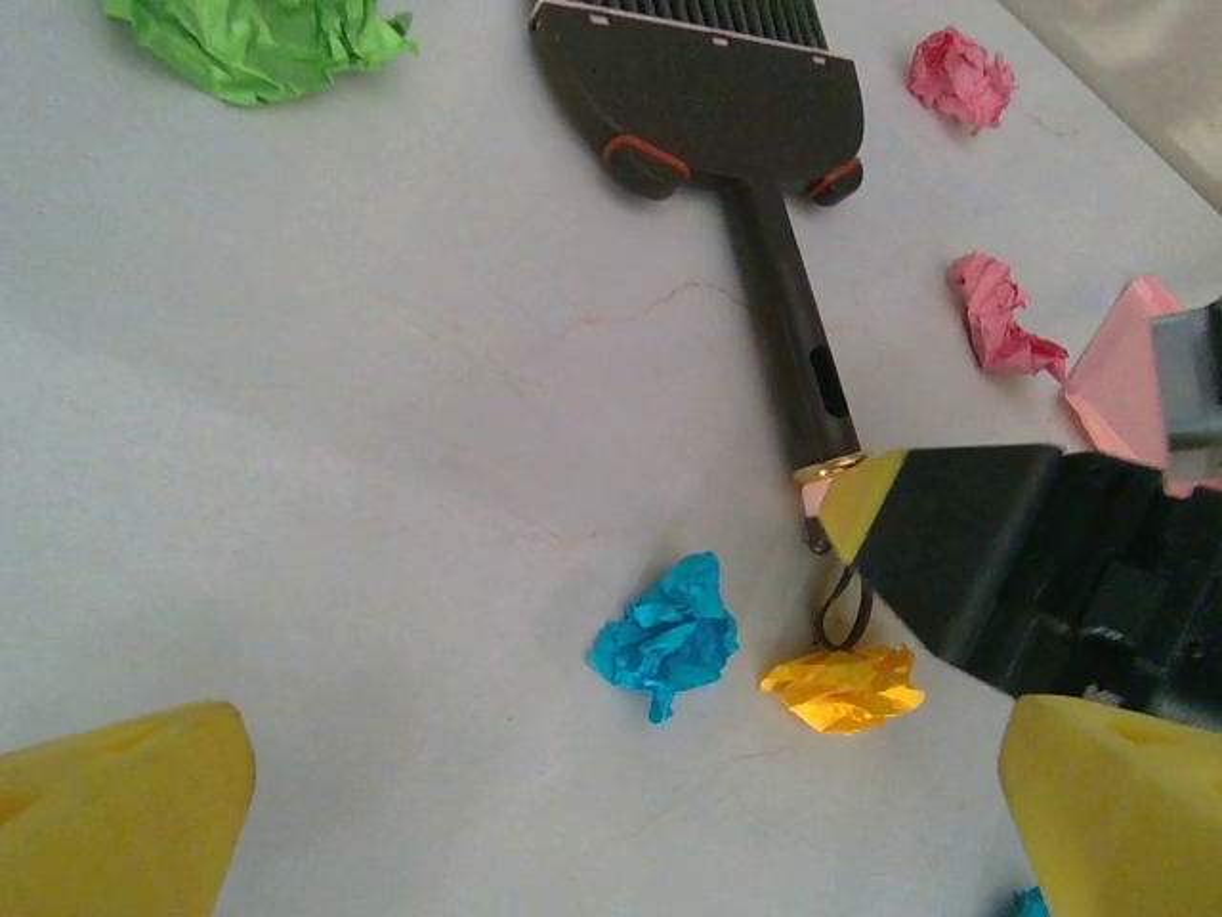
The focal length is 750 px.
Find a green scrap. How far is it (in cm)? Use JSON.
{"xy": [252, 52], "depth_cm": 20.1}
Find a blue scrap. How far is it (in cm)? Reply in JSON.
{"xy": [673, 644], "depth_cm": 22.3}
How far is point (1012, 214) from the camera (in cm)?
40.1
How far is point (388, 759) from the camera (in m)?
0.19
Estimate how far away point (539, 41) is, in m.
0.25
